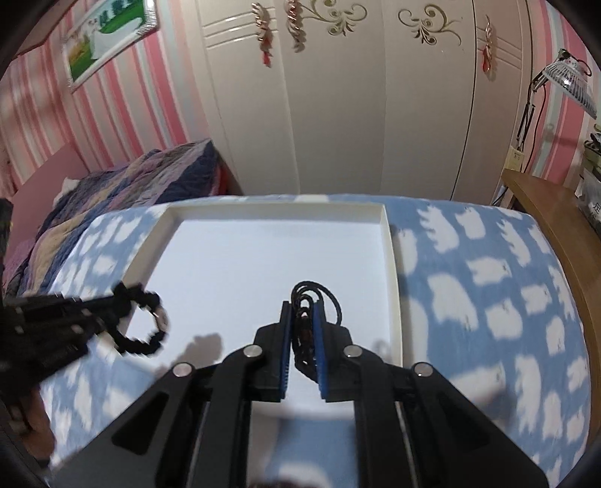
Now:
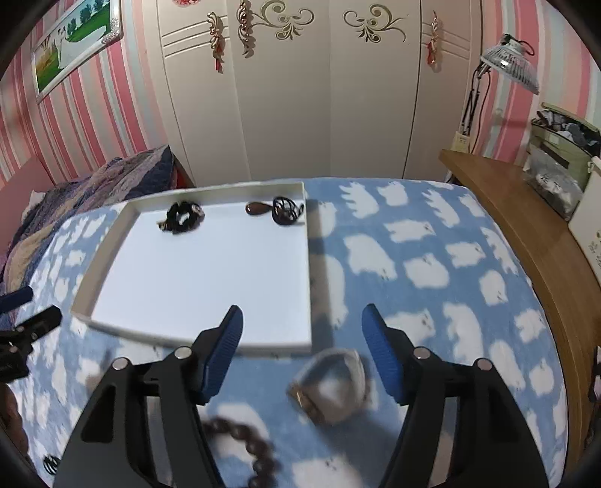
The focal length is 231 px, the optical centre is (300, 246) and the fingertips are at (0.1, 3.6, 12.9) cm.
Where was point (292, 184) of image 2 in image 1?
[370, 205]
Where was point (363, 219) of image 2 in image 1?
[444, 254]
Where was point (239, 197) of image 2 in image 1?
[303, 214]
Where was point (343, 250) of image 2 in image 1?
[427, 293]
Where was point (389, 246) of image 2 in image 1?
[472, 289]
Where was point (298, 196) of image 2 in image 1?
[375, 219]
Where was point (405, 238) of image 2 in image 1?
[486, 280]
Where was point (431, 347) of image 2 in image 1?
[500, 401]
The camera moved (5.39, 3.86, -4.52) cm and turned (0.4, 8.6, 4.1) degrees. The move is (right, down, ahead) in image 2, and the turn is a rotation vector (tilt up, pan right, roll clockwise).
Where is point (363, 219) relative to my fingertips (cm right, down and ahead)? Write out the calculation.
In image 1: (444, 254)
Lens distortion: too large to triangulate
Estimated depth ≈ 32.1 cm
Right of the camera ≈ 8.9 cm
Down from the camera ≈ -3.9 cm
Offset = (right, down, depth) - fingertips = (8.9, -3.9, 32.1) - (0.1, 3.6, 12.9) = (8.8, -7.5, 19.2) cm
Would the fingertips close on that exact spot? no
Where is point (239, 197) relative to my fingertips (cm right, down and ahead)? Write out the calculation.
In image 1: (303, 214)
Lens distortion: too large to triangulate
Estimated depth ≈ 34.7 cm
Right of the camera ≈ -9.7 cm
Down from the camera ≈ -7.7 cm
Offset = (right, down, depth) - fingertips = (-9.7, -7.7, 34.7) - (0.1, 3.6, 12.9) = (-9.8, -11.3, 21.8) cm
Would the fingertips close on that exact spot? no
